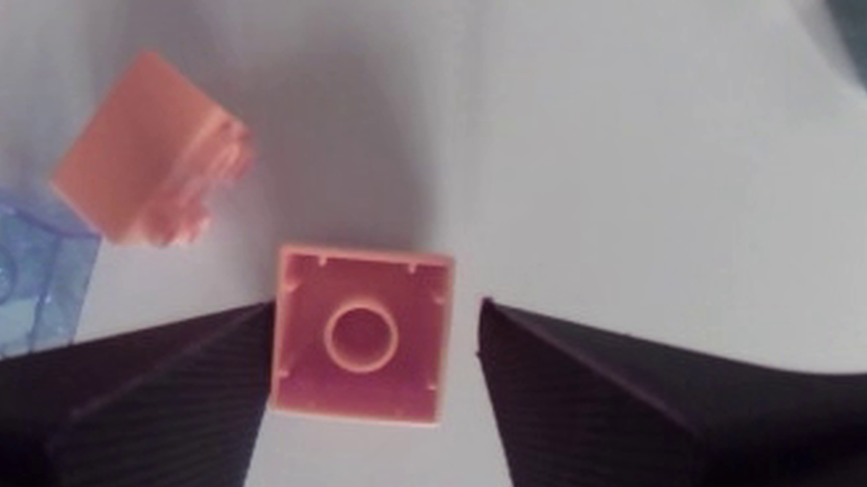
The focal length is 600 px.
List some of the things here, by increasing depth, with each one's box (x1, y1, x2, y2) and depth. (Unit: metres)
- pink toy brick: [50, 53, 253, 247]; 0.098 m
- pink toy brick: [271, 245, 453, 424]; 0.111 m

